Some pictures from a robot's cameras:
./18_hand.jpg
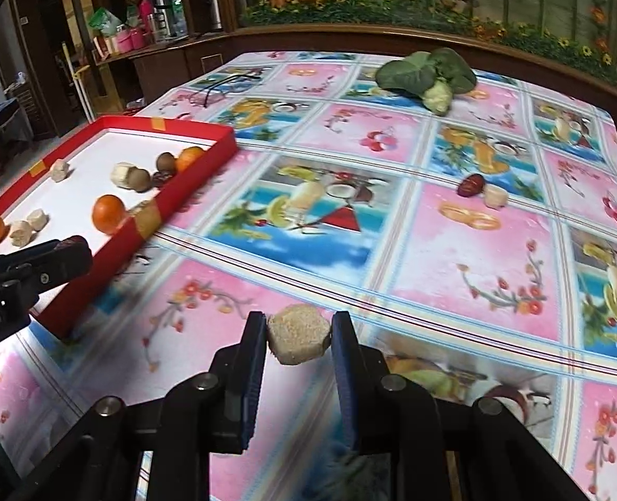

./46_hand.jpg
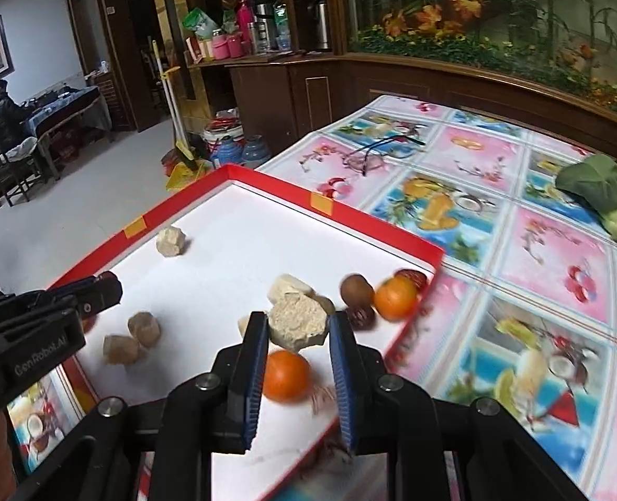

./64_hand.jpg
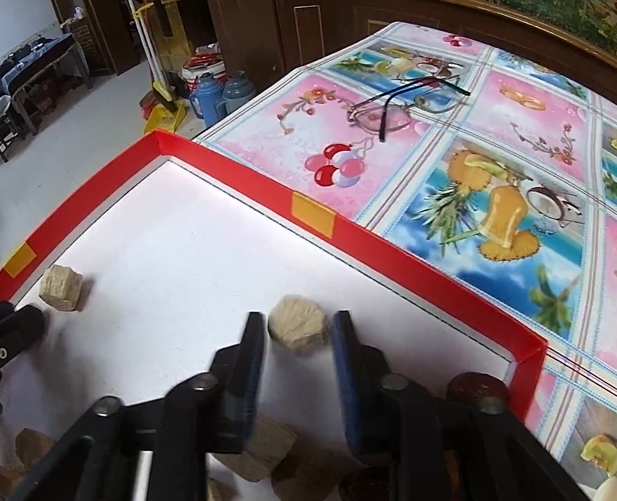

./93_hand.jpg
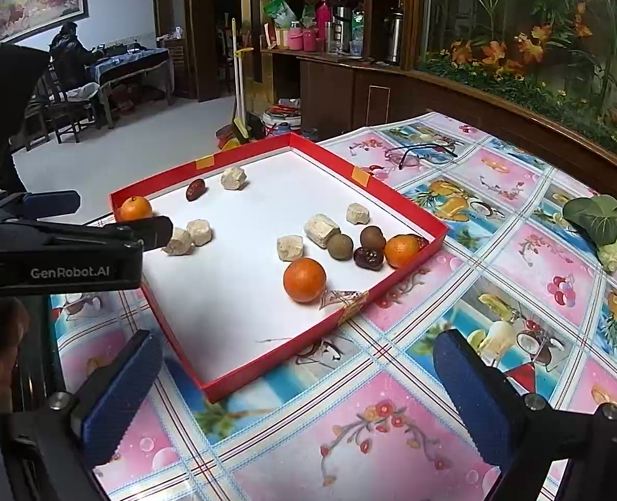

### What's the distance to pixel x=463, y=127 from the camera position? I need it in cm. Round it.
55cm

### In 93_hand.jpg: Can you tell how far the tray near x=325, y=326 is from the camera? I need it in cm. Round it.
22cm

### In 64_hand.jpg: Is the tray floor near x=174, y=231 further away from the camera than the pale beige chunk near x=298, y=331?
yes

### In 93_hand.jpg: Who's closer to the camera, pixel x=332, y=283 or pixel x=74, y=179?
pixel x=332, y=283

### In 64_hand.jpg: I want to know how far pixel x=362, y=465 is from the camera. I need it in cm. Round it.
10cm

